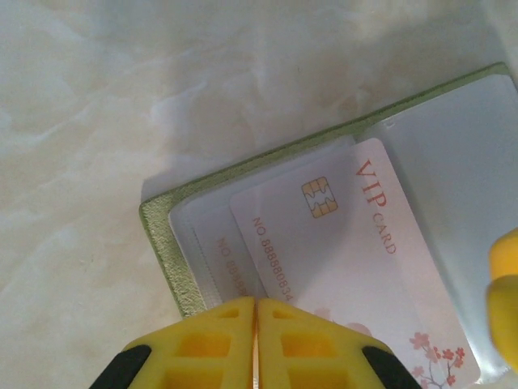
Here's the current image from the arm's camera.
the open card holder at pixel (453, 147) relative offset (hand frame)	right: 7 centimeters; up: 4 centimeters; forward: 5 centimeters
